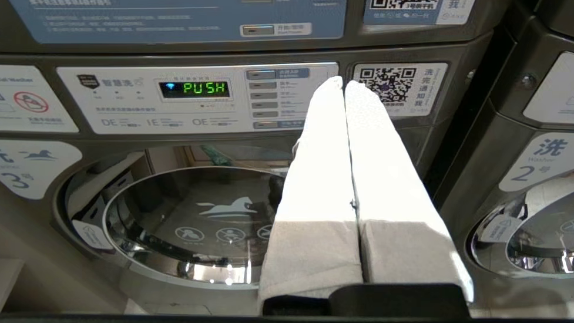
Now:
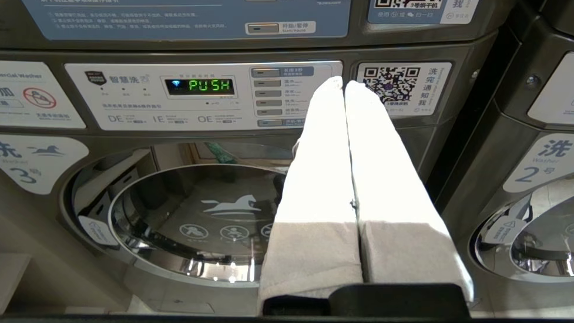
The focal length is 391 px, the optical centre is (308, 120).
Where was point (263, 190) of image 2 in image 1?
[259, 192]
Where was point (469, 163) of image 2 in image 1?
[465, 163]
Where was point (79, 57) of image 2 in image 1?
[70, 60]
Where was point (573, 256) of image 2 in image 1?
[568, 254]
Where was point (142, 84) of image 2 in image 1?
[136, 88]
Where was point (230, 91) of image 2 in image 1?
[225, 93]
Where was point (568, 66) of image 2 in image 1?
[563, 65]
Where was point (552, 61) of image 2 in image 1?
[547, 61]
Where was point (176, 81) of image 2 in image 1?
[170, 84]
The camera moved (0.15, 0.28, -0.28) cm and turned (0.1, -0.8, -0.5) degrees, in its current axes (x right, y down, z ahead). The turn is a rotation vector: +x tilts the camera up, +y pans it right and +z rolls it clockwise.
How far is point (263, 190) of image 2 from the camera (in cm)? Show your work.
Match in image 1: (259, 192)
Lens distortion: small
Corrected for the turn = (259, 192) rotated by (-0.1, 0.8, 0.5) degrees = (264, 192)
Parallax in y = 192 - 190 = 2 px, too small to triangulate
Estimated depth ≈ 62.6 cm
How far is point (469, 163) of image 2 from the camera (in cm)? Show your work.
Match in image 1: (465, 163)
Lens distortion: small
Corrected for the turn = (465, 163) rotated by (-0.1, 0.8, 0.5) degrees = (471, 165)
Parallax in x = 471 - 469 = 2 px, too small to triangulate
Estimated depth ≈ 61.4 cm
